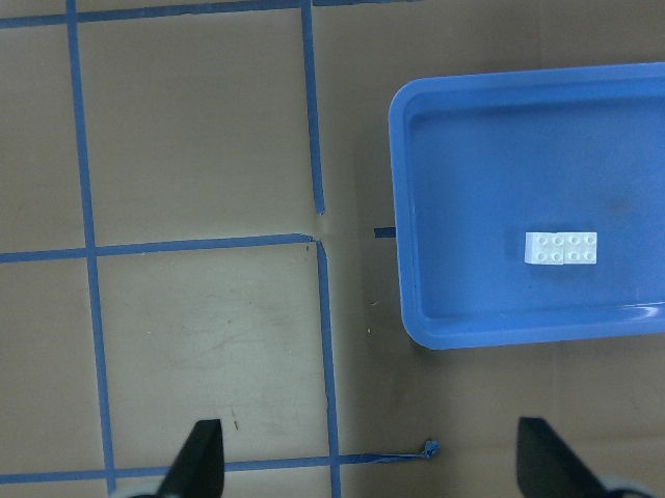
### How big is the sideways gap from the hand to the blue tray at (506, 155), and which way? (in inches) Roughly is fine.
Right 6 inches.

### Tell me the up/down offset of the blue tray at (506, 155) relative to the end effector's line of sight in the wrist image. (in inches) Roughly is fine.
Up 5 inches.

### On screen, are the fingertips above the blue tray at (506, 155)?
No.

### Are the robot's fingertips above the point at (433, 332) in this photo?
No.

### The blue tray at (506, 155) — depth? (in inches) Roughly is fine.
20 inches.

